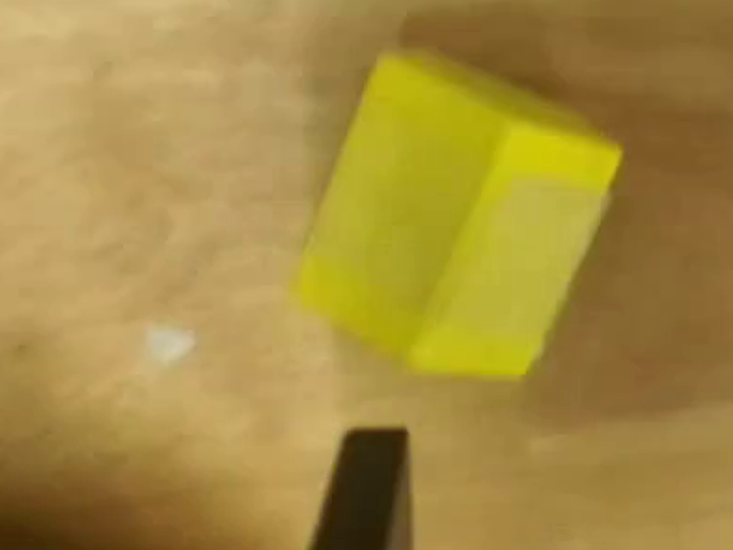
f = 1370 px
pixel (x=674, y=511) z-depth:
24.8 cm
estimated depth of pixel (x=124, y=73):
23.4 cm
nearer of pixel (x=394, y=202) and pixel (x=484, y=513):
pixel (x=394, y=202)
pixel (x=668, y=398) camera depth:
24.3 cm
